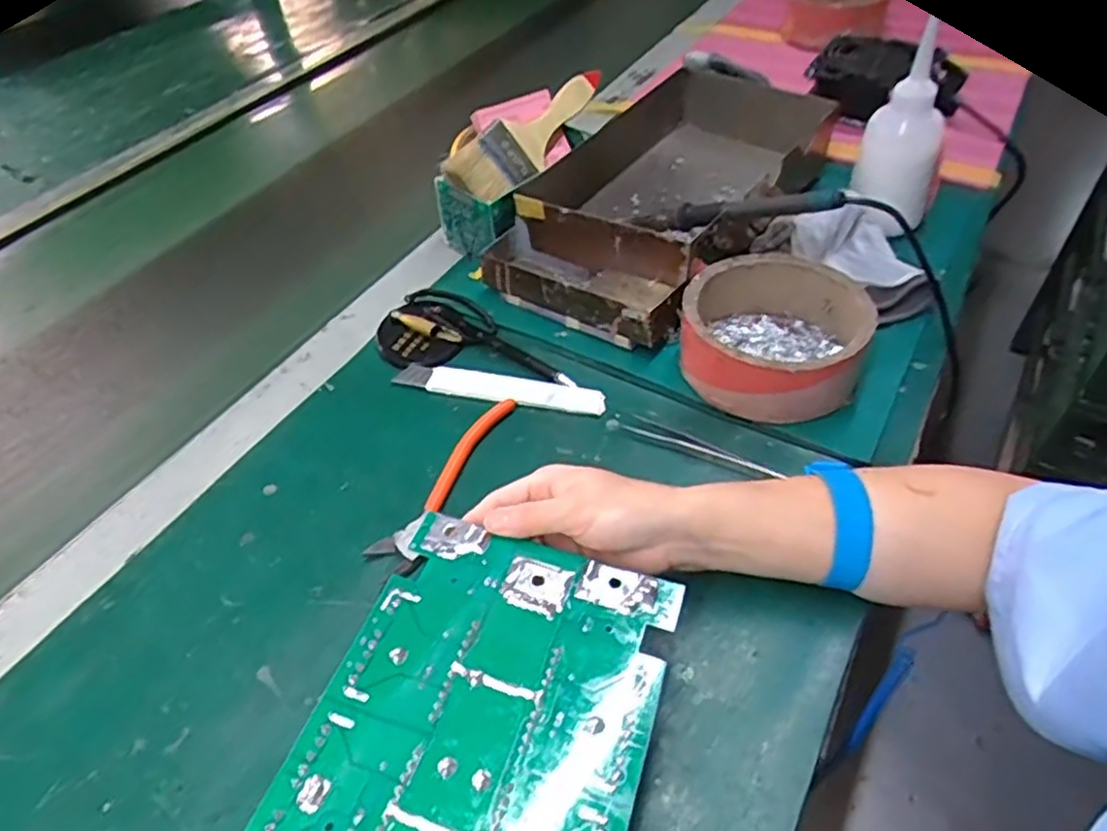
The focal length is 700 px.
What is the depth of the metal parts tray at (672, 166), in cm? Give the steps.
Edges: (734, 78), (554, 320)
Real span across the line of sight ≈ 26.9 cm
Span in the image = √((734 − 554)² + (320 − 78)²) = 302 px
Distance from the camera = focal length × real span / span in the image = 700 × 26.9 / 302 = 62.4 cm
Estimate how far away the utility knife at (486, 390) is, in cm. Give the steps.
Edges: (399, 373), (606, 404)
Real span across the line of sight ≈ 15.0 cm
Span in the image = √((606 − 399)² + (404 − 373)²) = 209 px
Distance from the camera = focal length × real span / span in the image = 700 × 15.0 / 209 = 50.2 cm
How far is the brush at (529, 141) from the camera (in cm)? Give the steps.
Edges: (445, 178), (600, 74)
Real span across the line of sight ≈ 16.4 cm
Span in the image = √((600 − 445)² + (178 − 74)²) = 187 px
Distance from the camera = focal length × real span / span in the image = 700 × 16.4 / 187 = 61.4 cm
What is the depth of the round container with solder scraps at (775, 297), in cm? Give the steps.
Edges: (679, 333), (875, 333)
Real span across the line of sight ≈ 13.7 cm
Span in the image = 875 − 679 = 196 px
Distance from the camera = focal length × real span / span in the image = 700 × 13.7 / 196 = 48.9 cm
